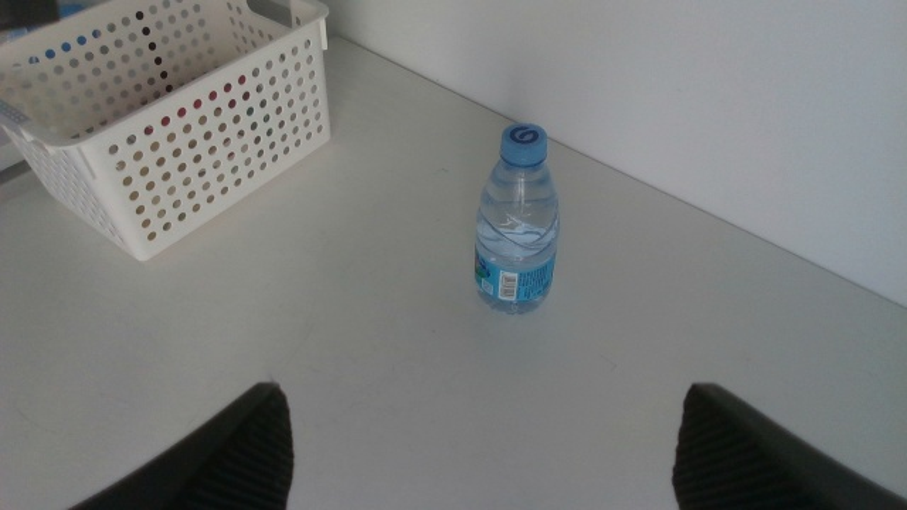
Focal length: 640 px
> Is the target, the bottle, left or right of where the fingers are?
Right
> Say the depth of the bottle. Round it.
46 cm
